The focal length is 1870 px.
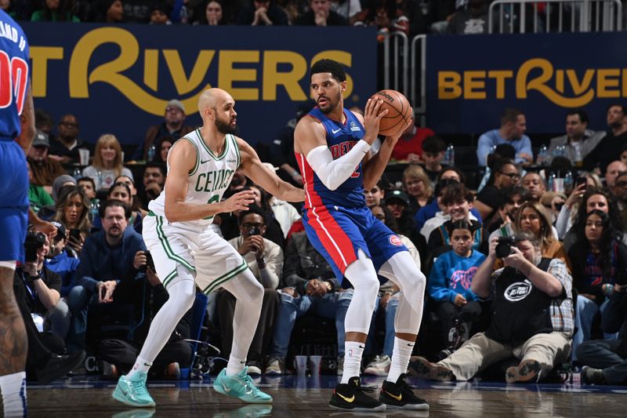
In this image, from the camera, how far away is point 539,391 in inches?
519

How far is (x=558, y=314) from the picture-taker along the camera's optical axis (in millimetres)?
15138

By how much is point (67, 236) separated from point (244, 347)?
504 centimetres

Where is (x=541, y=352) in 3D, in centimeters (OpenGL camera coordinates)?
(177, -112, -1458)

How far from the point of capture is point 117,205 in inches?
635

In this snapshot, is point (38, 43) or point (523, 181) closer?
point (523, 181)

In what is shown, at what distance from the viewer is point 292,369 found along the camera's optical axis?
16436 mm

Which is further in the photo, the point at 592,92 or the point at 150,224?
the point at 592,92

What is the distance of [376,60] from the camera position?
76.4ft

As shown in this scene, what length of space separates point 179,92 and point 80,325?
8190 millimetres

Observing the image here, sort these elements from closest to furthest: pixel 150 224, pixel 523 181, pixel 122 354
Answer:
pixel 150 224, pixel 122 354, pixel 523 181

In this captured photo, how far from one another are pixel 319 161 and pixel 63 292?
546 cm

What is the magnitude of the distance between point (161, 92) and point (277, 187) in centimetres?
1152

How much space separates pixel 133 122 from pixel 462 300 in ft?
27.6

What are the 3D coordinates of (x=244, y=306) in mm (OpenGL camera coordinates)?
(-432, -612, -11796)

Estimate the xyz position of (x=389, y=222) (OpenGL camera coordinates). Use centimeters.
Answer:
(67, -12, -1671)

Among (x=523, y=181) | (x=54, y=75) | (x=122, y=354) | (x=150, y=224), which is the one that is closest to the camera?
(x=150, y=224)

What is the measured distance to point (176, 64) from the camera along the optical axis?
23.3 metres

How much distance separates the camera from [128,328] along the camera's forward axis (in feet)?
52.0

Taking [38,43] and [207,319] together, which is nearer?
[207,319]

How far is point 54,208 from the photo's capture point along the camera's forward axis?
59.3 ft

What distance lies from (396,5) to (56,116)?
5.95 metres

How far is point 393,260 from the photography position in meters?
11.2
